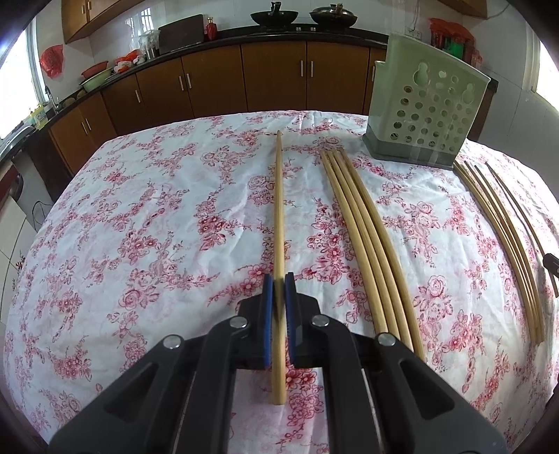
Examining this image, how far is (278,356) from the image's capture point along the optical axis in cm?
10.1

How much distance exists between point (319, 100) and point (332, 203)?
1294mm

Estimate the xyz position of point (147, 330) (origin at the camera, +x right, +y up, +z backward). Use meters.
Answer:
(-0.087, -0.068, -0.112)

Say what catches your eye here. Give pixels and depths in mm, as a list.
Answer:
- floral cloth [157,209]: 180 mm

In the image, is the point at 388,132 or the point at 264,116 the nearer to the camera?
the point at 388,132

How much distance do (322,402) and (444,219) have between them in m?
0.186

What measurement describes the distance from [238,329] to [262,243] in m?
0.088

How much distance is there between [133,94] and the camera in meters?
1.057

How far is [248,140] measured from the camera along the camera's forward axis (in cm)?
24.8

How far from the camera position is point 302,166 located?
0.209 metres

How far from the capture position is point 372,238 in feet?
0.489

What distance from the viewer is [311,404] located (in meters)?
0.085

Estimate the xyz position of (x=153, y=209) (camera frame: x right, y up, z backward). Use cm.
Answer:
(-11.9, 1.7, -18.1)

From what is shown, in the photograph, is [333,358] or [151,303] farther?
[151,303]

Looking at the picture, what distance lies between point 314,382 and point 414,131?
24.7cm

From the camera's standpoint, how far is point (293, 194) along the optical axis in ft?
0.604

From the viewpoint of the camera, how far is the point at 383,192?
0.183 meters

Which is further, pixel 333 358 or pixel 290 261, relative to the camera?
pixel 290 261
